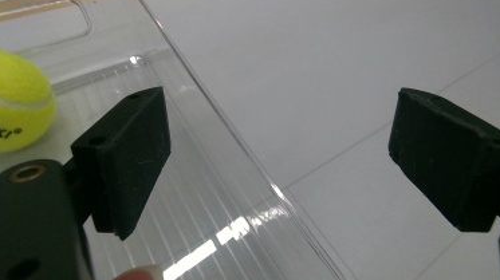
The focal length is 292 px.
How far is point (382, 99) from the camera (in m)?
0.266
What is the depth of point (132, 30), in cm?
29.7
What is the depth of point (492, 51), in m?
0.329
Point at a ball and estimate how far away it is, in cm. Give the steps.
Location: (7, 99)
Edges: (16, 55), (16, 149)
Span in the image = 149 − 55 = 94 px
Real span ≈ 5.9 cm
Distance = focal length × real span / span in the image = 292 × 5.9 / 94 = 18.3 cm
